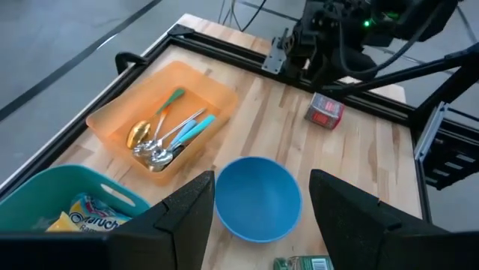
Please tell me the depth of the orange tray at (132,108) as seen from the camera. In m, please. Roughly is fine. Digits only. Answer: 0.53
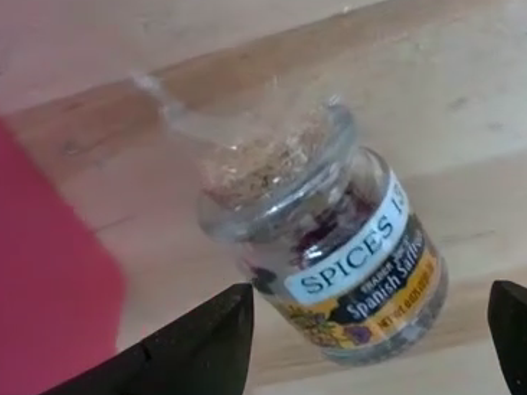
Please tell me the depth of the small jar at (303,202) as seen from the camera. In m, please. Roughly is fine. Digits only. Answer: 0.09
